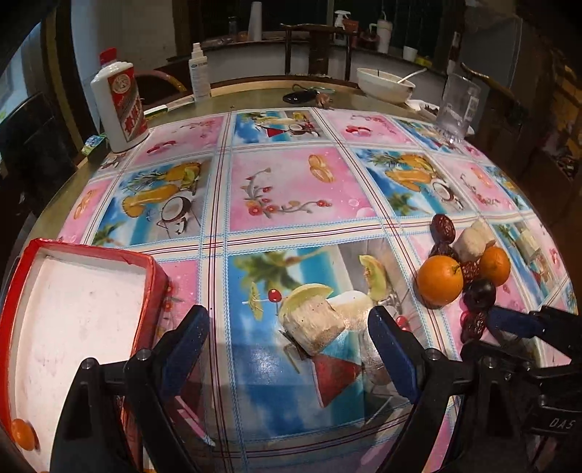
Which object, the surface at 438,95 or the pale peeled sugarcane chunk seen at 315,324, has more distance to the camera?

the surface at 438,95

need distance the surface at 147,205 to the pale peeled sugarcane chunk seen at 315,324
Use cm.

~19.4cm

What's the camera's distance to the surface at 337,71? Use cm.

~103.9cm

What's the distance to the surface at 363,289 from the camera position? Use cm.

~14.6cm

